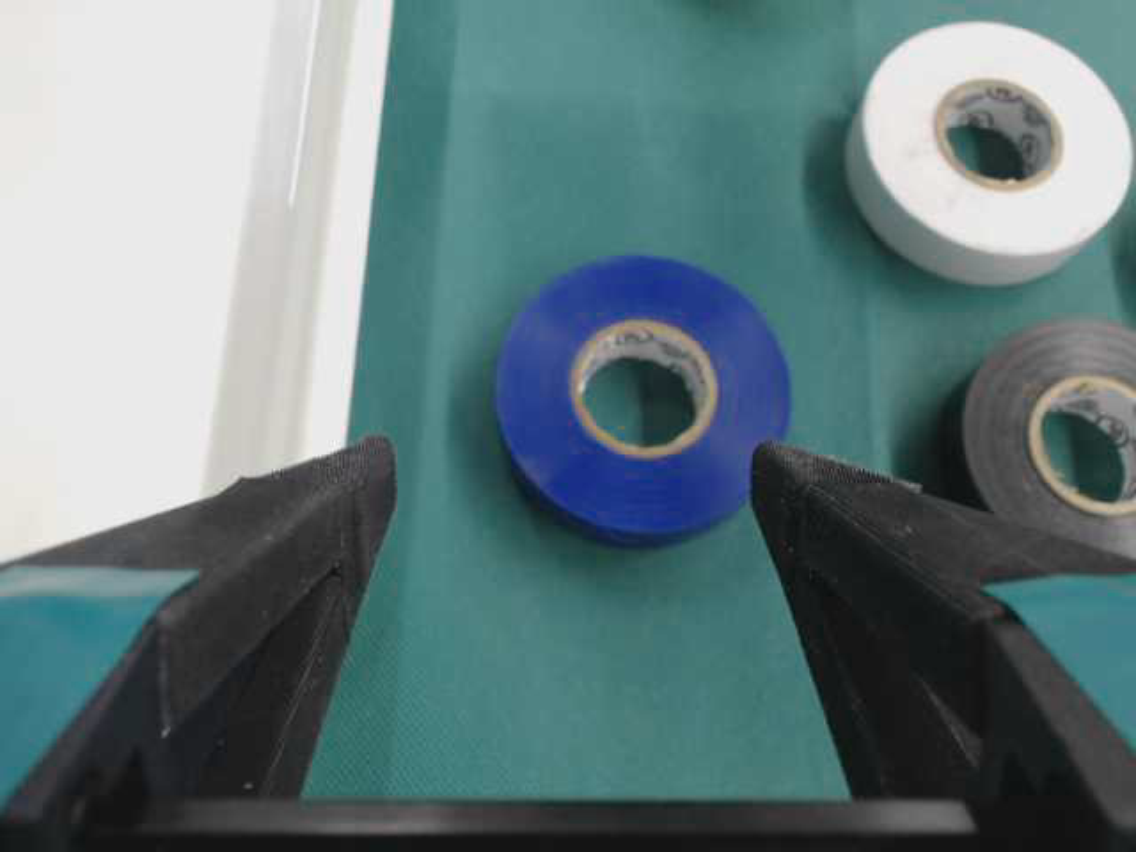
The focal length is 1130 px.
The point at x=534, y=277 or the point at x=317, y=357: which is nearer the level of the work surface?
The point at x=534, y=277

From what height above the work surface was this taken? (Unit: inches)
About 10.9 inches

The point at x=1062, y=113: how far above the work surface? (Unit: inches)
About 0.8 inches

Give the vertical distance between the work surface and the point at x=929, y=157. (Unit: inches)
About 0.7 inches

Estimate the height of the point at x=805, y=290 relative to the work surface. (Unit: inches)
About 0.0 inches

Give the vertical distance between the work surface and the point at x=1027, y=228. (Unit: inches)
About 0.8 inches

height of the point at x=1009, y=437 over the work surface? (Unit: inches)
About 0.7 inches

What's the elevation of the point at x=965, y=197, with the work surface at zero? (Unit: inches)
About 0.8 inches

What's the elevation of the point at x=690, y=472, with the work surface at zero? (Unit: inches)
About 0.7 inches

